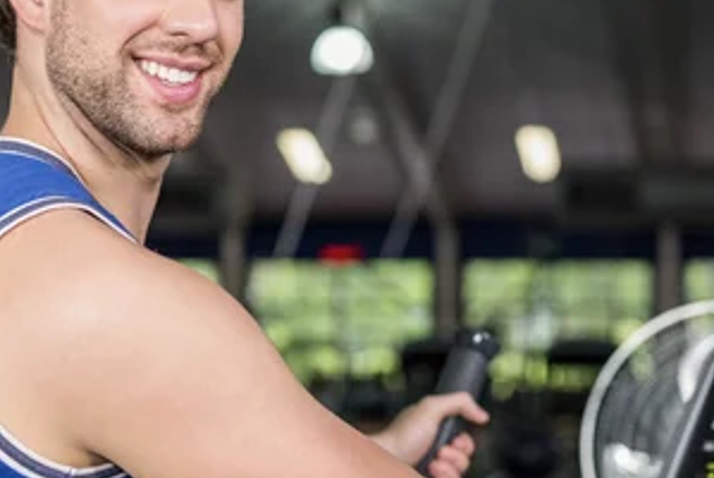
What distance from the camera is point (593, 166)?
60.1 ft

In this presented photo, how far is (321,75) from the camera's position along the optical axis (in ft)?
61.6

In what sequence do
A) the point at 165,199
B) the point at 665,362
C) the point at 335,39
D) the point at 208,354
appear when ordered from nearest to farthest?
the point at 208,354
the point at 665,362
the point at 335,39
the point at 165,199

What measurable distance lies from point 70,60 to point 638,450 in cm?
176

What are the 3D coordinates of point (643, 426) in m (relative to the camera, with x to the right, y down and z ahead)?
(0.41, 0.27, 3.08)

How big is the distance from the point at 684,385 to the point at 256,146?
16702mm

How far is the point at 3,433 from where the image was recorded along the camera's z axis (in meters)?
1.28

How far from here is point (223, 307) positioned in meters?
1.26

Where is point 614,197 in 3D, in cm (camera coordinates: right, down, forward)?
(218, -35, 1804)

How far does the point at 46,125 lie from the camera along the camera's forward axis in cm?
147

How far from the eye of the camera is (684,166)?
17786 millimetres

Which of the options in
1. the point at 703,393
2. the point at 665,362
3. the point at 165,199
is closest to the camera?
the point at 703,393

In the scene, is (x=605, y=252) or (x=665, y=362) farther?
(x=605, y=252)

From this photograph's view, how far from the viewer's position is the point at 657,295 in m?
19.2

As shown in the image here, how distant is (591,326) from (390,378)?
16.4 feet

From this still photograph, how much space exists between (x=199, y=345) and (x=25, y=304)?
11 centimetres

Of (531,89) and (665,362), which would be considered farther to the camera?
(531,89)

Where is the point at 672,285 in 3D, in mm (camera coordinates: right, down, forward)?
(2800, 414, 19020)

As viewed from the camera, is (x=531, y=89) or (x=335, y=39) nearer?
(x=335, y=39)

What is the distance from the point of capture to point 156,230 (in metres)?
19.2

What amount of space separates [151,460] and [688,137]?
58.3ft

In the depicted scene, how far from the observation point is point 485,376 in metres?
2.08

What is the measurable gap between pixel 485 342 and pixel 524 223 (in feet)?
59.8
